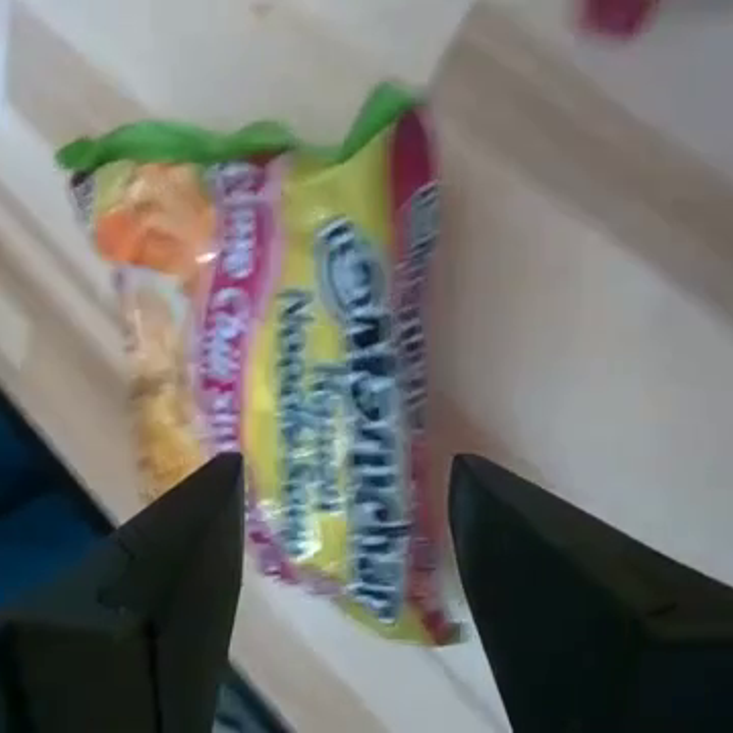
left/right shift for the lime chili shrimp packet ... 1.5 centimeters to the left.
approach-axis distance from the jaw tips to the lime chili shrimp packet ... 5.3 centimeters.
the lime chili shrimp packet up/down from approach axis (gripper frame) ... 3.3 centimeters up.
